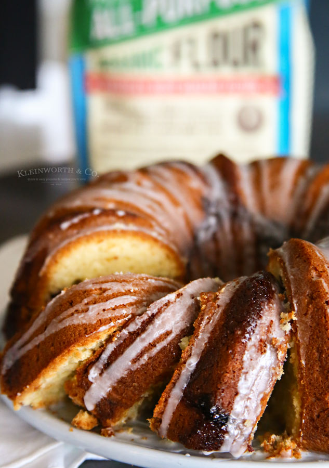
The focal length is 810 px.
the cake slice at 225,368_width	1.8 inches.
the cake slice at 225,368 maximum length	3.5 inches.
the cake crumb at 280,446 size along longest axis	0.8 inches.
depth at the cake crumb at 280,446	15.1 inches.
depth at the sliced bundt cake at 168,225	20.1 inches.
